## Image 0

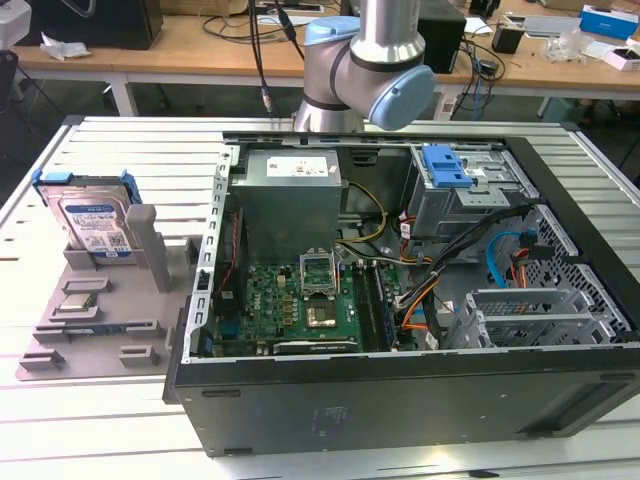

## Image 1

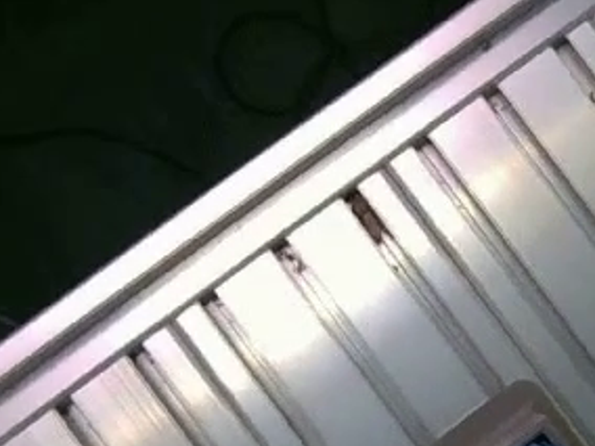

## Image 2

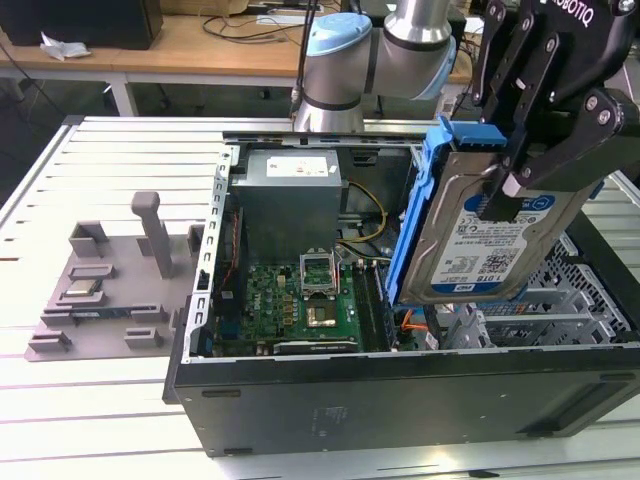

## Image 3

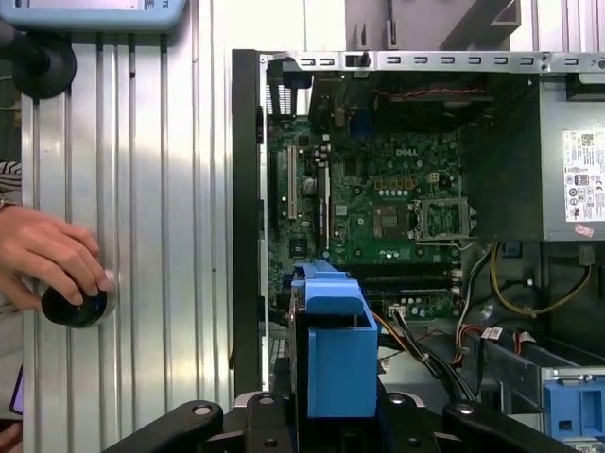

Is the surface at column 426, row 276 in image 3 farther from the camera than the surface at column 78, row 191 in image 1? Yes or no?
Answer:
No
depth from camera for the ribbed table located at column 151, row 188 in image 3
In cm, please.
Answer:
~46.6 centimetres
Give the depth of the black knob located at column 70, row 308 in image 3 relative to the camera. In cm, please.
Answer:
~40.9 centimetres
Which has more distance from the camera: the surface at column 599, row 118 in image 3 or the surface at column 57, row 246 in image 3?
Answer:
The surface at column 57, row 246 in image 3
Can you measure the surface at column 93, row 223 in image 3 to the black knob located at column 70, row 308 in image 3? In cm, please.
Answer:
~10.9 centimetres
